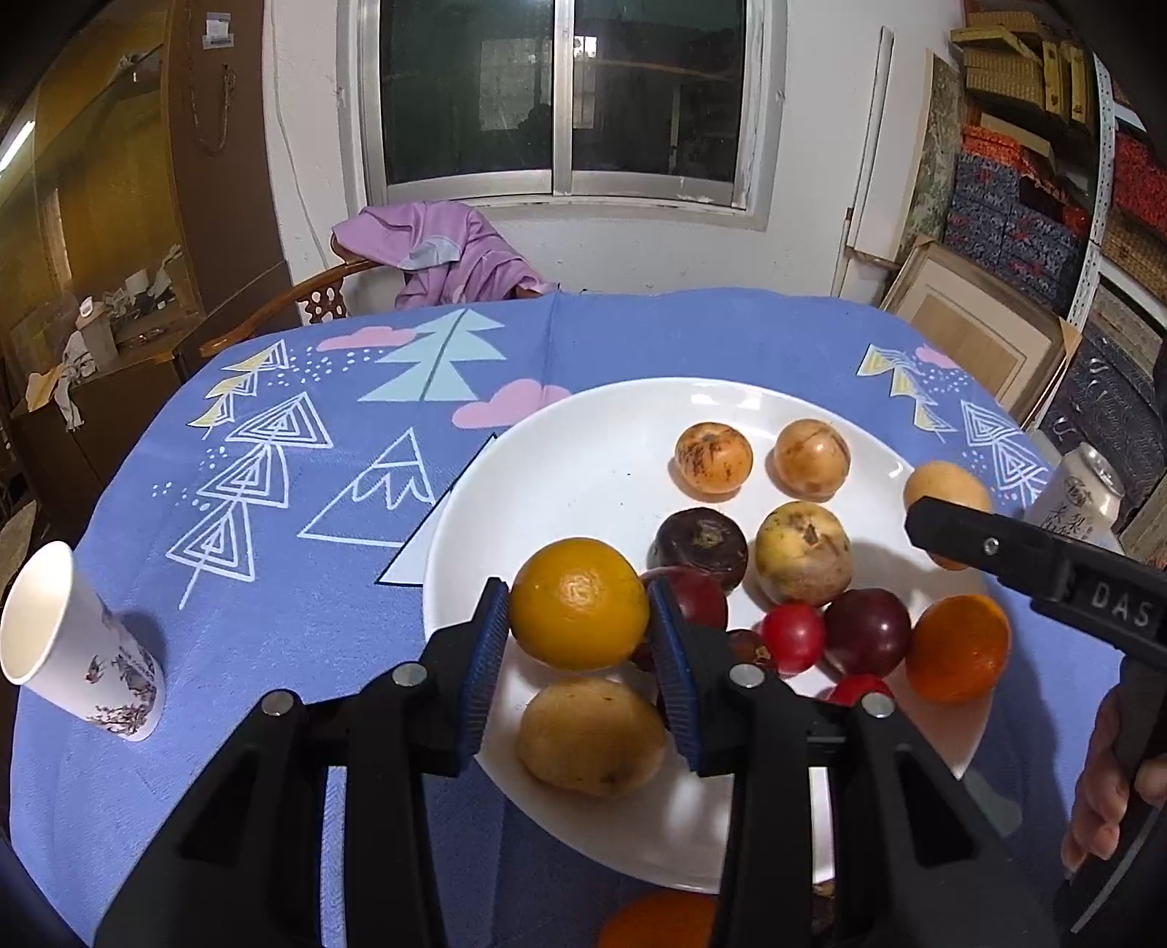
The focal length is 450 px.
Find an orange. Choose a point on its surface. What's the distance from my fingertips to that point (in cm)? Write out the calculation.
Where the fingertips would meet: at (575, 597), depth ≈ 13.1 cm
Orange: at (577, 597), depth ≈ 10.6 cm
Forward = object depth - fingertip depth = 10.6 - 13.1 = -2.5 cm
Right of the fingertips ≈ 0.0 cm
Down from the fingertips ≈ -0.7 cm
Total distance = √(forward² + right² + down²) = √((-2.5)² + 0.0² + (-0.7)²) = 2.6 cm
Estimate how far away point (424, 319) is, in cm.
38.3
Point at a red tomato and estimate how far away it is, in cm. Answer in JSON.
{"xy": [792, 630], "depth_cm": 14.6}
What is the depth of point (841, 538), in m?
0.159
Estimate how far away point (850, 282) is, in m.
1.159
